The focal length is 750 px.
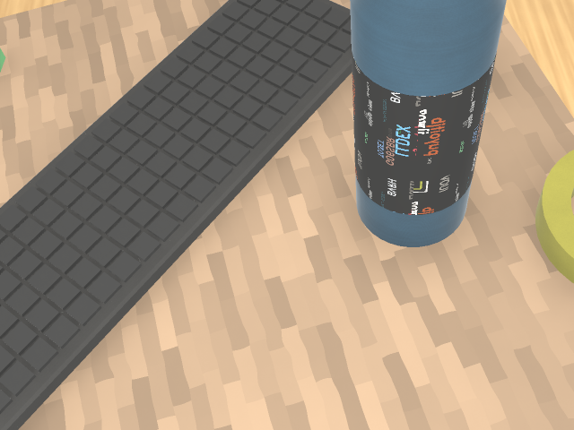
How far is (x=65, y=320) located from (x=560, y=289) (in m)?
0.315

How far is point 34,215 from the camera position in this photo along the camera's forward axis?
20.59 inches

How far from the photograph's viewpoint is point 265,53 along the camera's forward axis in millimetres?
588

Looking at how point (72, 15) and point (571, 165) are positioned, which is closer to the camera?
point (571, 165)

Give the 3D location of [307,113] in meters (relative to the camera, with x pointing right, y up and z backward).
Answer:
(0.015, 0.076, -0.561)

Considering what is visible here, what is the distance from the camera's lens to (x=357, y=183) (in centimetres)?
48.8

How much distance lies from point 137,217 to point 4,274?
0.095 meters

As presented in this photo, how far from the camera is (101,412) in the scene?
45.8 centimetres

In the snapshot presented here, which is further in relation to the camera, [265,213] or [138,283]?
[265,213]

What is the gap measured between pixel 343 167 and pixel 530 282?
15.3 cm

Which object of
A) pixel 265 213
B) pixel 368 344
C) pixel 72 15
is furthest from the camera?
pixel 72 15

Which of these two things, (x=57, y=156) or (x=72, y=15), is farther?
(x=72, y=15)

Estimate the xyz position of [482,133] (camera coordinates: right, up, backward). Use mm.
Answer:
(143, 59, -546)

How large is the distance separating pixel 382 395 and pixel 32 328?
22.5 cm

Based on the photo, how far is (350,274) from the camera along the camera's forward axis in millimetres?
493

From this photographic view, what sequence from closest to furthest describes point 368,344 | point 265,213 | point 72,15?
point 368,344
point 265,213
point 72,15

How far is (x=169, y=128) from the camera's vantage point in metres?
0.559

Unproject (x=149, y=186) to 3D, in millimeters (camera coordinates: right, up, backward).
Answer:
(-97, 20, -527)

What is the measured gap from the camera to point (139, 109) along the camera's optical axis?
572mm

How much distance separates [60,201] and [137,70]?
0.145 meters

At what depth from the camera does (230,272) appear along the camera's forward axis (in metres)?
0.503

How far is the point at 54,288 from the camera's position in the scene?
0.489 metres

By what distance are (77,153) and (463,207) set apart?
0.281m
